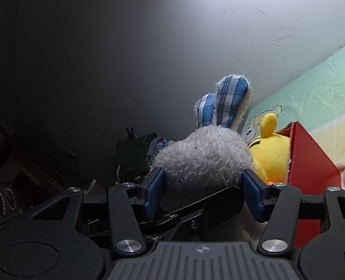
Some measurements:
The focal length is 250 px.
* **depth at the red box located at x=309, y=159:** 27.3 cm
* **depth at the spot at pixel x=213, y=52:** 73.3 cm
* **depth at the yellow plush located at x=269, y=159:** 25.5 cm
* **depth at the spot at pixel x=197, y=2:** 63.7 cm
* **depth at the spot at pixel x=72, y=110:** 140.7 cm
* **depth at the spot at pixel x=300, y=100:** 56.2 cm
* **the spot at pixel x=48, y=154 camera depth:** 227.2 cm
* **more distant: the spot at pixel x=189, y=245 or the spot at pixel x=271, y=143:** The spot at pixel x=271, y=143
